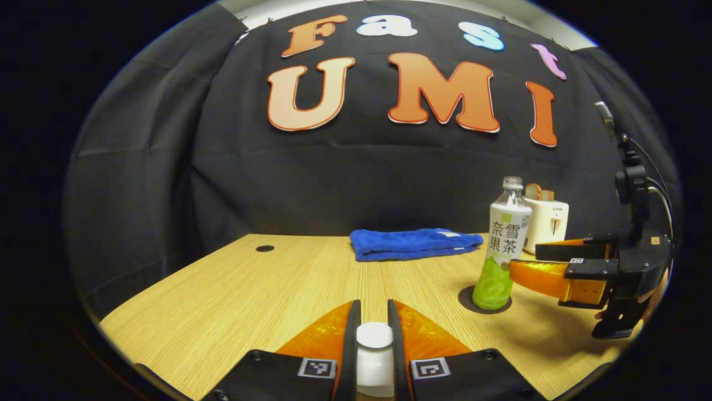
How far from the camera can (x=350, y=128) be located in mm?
633

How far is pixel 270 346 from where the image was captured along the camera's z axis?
18.4cm

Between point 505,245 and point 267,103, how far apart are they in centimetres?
84.3

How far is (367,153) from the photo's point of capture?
2.100 feet

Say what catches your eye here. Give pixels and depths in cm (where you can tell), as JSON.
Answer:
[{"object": "white teacup lid", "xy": [374, 361], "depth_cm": 7.6}, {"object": "water bottle", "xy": [503, 251]}, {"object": "white toaster", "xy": [549, 221]}, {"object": "light wooden bench", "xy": [228, 302], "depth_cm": 27.0}, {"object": "dark round coaster", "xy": [467, 299], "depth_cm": 28.1}, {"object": "folded blue cloth", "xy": [413, 243], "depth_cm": 53.2}]

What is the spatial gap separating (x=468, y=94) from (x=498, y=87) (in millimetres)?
148

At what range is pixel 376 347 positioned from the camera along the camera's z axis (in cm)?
8.5

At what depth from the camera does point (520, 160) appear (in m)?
0.53

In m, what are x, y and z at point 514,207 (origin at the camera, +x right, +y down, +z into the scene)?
(0.198, 0.006, 0.205)

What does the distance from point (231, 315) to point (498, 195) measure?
80.0cm

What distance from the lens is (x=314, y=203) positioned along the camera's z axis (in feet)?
2.27

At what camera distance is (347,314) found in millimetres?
119

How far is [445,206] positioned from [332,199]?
37.5cm

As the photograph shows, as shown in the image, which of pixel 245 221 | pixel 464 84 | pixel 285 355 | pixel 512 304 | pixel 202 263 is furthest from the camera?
pixel 245 221

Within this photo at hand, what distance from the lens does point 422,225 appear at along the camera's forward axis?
25.89 inches

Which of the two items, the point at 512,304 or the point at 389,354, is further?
the point at 512,304

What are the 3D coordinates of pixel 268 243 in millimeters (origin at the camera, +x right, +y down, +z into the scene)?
(-296, 157, 637)

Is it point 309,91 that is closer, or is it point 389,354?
point 389,354
